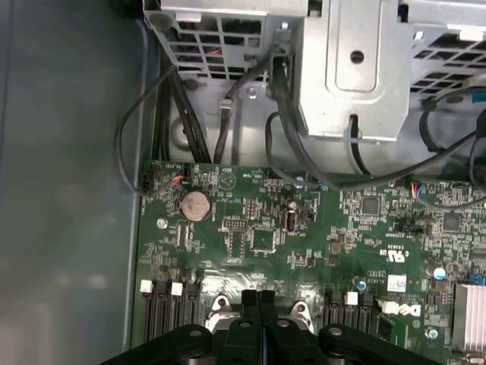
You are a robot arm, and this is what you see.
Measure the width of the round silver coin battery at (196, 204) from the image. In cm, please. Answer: I'd say 2.0cm.
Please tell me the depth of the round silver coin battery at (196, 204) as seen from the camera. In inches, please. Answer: The camera is 8.2in from the round silver coin battery at (196, 204).
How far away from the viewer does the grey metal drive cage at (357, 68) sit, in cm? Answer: About 13.1cm.
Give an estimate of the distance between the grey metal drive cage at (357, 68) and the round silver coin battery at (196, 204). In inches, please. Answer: That's roughly 5.1in.
